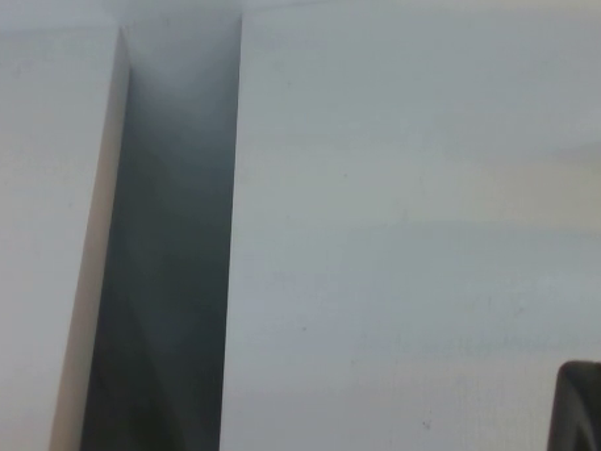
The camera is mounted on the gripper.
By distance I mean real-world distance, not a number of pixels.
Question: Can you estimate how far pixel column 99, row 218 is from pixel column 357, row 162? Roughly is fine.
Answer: 15 cm

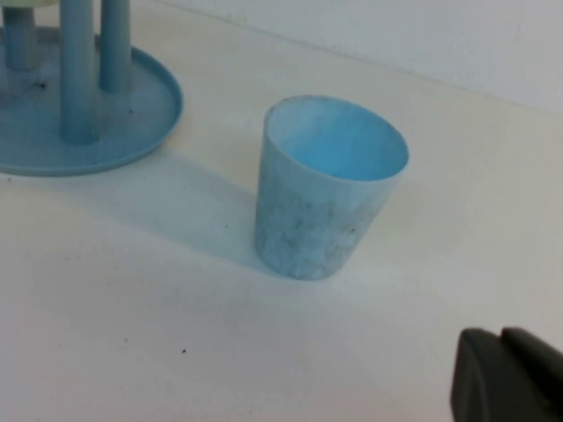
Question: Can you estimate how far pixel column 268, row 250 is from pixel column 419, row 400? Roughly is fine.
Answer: 12 cm

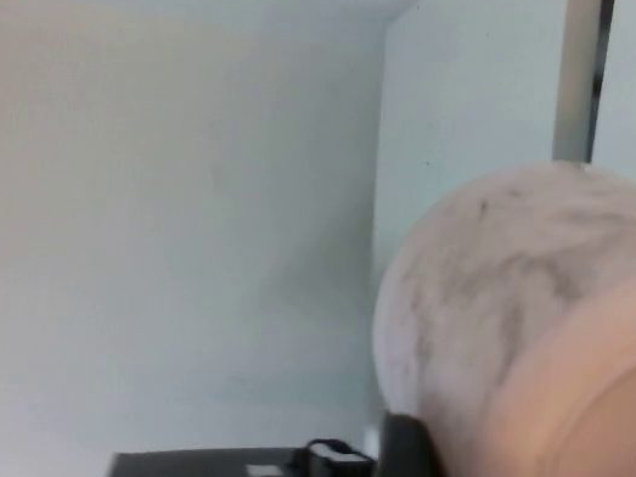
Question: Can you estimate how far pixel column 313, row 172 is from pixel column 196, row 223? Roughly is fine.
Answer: 23 cm

